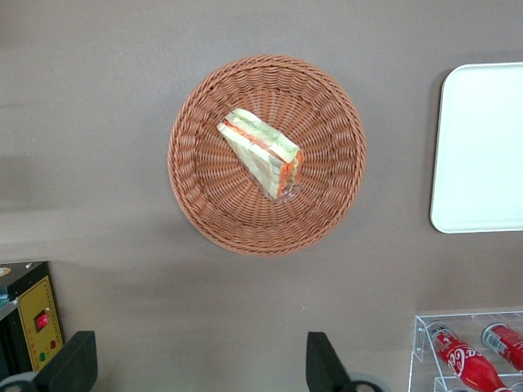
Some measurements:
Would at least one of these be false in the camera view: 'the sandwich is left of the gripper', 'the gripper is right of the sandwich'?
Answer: Yes
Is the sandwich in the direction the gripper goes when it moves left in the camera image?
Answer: No
